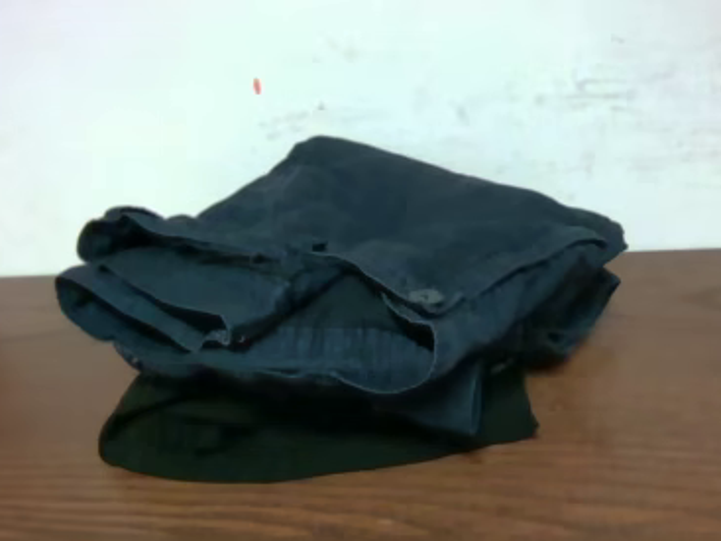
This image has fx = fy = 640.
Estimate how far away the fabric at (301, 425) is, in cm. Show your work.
True size ≈ 25.6 cm
Opposite edges: (102, 430), (532, 420)
Apparent size = sqrt((532 - 102)^2 + (430 - 420)^2) = 430 px
Distance from the camera = focal length * true size / apparent size = 640 * 25.6 / 430 = 38.1 cm
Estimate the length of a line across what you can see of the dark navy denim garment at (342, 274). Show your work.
True size ≈ 32.2 cm
Opposite edges: (87, 225), (593, 323)
Apparent size = sqrt((593 - 87)^2 + (323 - 225)^2) = 515 px
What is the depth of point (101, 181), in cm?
59.6
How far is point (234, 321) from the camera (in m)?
0.302
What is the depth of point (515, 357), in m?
0.392
